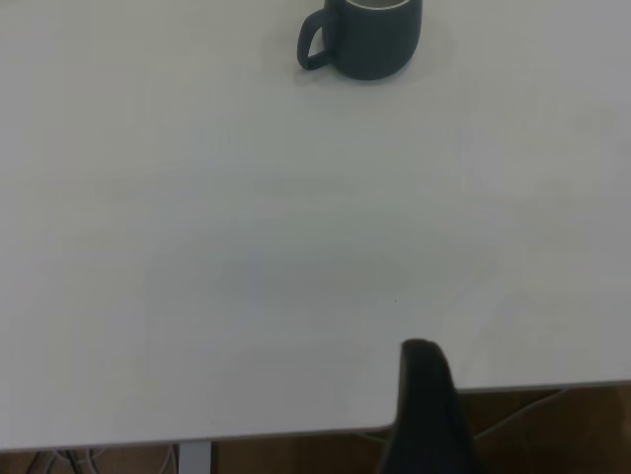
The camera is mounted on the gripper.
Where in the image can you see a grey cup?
<369, 39>
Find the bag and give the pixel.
I can't see the bag here.
